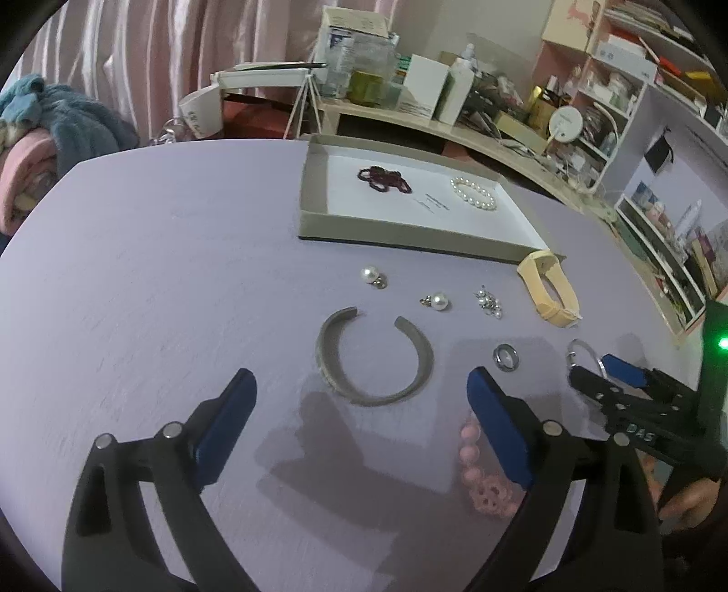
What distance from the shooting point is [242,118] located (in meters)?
0.537

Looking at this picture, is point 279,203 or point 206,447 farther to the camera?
point 279,203

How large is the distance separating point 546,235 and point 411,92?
606mm

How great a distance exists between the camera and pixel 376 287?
205 millimetres

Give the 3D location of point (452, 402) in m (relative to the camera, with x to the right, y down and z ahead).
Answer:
(0.055, 0.065, 0.159)

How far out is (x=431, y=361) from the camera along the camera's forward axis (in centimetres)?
17.4

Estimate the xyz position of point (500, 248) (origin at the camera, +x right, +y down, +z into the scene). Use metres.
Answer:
(0.133, -0.047, 0.246)

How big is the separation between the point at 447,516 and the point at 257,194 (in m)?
0.299

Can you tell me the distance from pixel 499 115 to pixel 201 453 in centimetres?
113.6

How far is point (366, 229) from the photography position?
218mm

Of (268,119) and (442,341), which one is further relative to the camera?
(268,119)

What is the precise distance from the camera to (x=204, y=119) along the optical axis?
430 millimetres

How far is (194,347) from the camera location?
5.67 inches

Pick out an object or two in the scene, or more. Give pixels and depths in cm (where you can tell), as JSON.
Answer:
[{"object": "ring", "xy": [507, 357]}, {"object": "pearl bracelet", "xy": [473, 194]}, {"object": "yellow watch", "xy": [548, 291]}, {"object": "grey open cuff", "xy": [422, 359], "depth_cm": 17.4}, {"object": "table", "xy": [159, 273], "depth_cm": 16.9}, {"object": "dark red bead bracelet", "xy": [385, 179]}]

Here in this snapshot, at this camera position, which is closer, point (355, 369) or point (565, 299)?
point (355, 369)

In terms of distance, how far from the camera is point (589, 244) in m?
0.394

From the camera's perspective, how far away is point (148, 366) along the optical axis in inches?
5.01

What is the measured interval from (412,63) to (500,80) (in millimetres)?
503
